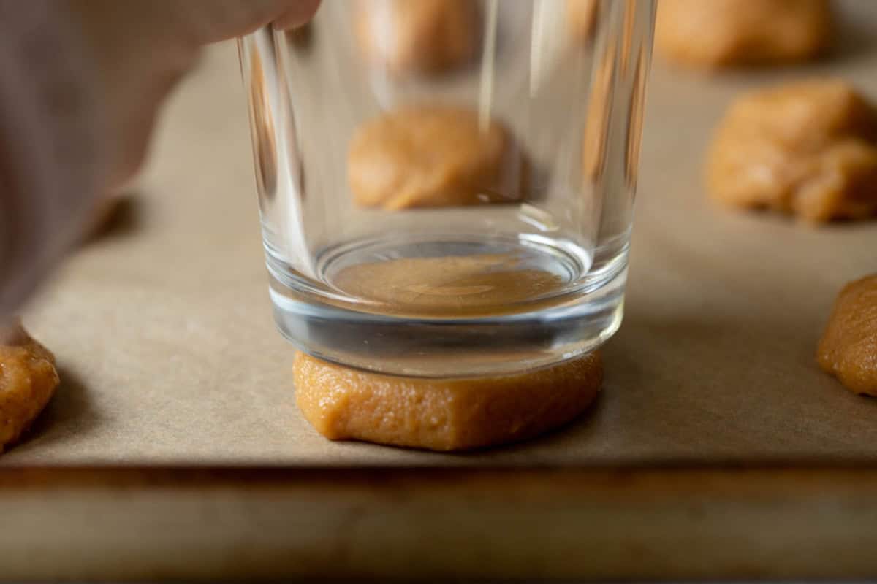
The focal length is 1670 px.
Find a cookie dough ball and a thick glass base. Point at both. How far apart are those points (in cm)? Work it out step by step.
Cookie dough ball: pixel (442, 403), depth ≈ 27.8 cm
Thick glass base: pixel (449, 304), depth ≈ 27.3 cm
Difference in the image plane ≈ 1.7 cm
Depth difference = 27.8 - 27.3 = 0.5 cm
Straight-line distance = sqrt(difference in the image plane^2 + depth difference^2) = sqrt(1.7^2 + 0.5^2) = 1.8 cm
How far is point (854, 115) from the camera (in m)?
0.409
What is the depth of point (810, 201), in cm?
38.8
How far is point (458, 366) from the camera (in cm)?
27.1
